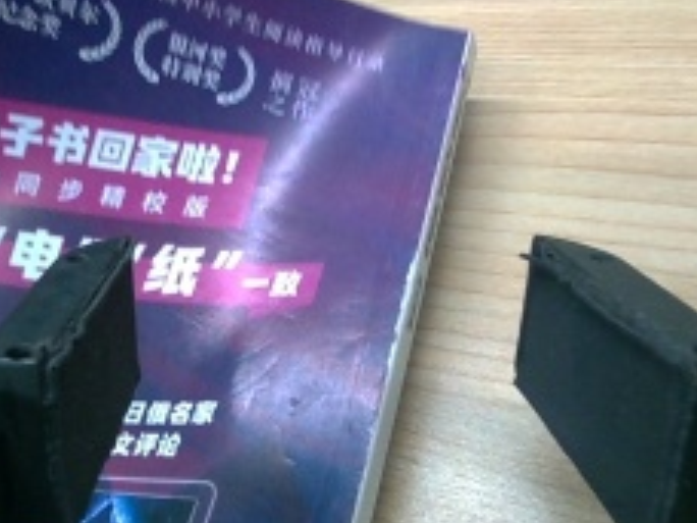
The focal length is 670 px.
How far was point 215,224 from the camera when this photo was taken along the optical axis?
0.161 metres

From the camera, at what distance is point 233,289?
155 mm

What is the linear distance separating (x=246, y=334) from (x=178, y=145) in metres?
0.050

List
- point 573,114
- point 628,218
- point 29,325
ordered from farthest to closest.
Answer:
point 573,114
point 628,218
point 29,325

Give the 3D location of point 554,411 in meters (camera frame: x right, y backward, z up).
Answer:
(0.026, -0.088, -0.019)

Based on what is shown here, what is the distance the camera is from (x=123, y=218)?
15.6cm

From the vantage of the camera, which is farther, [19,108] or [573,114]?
[573,114]

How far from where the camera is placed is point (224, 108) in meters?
0.164

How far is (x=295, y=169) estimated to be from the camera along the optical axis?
16.7 centimetres

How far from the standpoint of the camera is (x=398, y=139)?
0.168 meters

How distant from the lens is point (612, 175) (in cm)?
15.6

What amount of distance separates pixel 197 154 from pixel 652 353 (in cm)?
12.0

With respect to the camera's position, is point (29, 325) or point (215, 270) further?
point (215, 270)

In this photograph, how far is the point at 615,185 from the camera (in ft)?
0.507

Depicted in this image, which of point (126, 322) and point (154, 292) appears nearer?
point (126, 322)

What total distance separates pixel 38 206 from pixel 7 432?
100mm

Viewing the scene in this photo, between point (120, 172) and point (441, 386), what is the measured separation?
3.51 inches

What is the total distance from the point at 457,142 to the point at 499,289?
0.043m

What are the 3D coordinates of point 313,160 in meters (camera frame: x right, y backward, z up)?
(-0.009, -0.168, 0.026)

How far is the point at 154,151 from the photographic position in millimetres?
158

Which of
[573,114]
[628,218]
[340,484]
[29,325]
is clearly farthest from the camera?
[573,114]

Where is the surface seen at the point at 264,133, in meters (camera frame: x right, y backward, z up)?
(-0.022, -0.167, 0.033)

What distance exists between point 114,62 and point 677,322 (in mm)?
132
